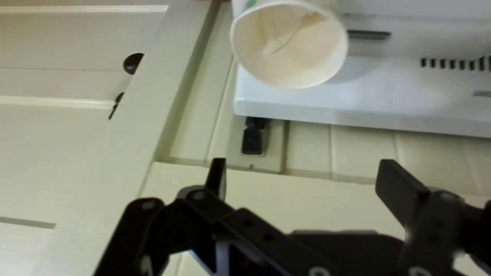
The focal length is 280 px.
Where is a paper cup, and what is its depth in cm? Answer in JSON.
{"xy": [289, 35], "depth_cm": 26.6}
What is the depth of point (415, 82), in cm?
33.7
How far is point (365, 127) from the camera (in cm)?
38.9
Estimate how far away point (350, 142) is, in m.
0.379
